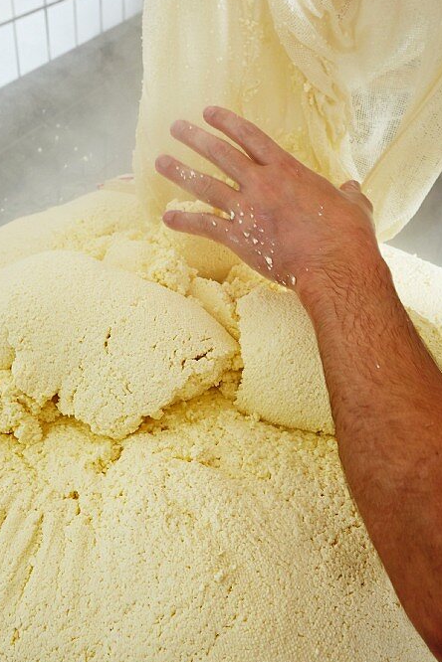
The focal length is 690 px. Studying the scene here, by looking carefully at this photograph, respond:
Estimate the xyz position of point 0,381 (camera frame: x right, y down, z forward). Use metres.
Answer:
(-0.23, 0.05, 0.74)

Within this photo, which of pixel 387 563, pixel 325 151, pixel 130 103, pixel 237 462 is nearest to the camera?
pixel 387 563

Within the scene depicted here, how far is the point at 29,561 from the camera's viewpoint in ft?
2.17

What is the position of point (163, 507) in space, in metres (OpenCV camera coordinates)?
(-0.05, 0.16, 0.66)

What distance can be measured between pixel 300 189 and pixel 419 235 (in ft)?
2.33

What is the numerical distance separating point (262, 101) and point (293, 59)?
0.07 metres

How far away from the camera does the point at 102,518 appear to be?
67cm

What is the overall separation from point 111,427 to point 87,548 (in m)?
0.12

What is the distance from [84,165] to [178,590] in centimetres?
99

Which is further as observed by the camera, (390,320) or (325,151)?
(325,151)

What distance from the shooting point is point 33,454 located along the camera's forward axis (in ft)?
2.40

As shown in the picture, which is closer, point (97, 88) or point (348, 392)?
point (348, 392)

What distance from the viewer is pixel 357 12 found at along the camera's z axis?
729 millimetres

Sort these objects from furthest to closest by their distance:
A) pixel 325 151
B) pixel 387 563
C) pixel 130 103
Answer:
pixel 130 103 → pixel 325 151 → pixel 387 563

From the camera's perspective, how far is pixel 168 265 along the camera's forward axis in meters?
0.80

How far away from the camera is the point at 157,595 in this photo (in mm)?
622

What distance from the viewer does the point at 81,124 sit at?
1.47 m

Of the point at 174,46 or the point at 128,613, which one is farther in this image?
the point at 174,46

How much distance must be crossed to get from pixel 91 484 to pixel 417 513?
327 millimetres

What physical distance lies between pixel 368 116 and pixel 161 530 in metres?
0.51

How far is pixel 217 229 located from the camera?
0.73 metres

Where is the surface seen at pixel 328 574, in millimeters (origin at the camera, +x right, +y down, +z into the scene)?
(98, 220, 653)

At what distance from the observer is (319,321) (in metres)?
0.64
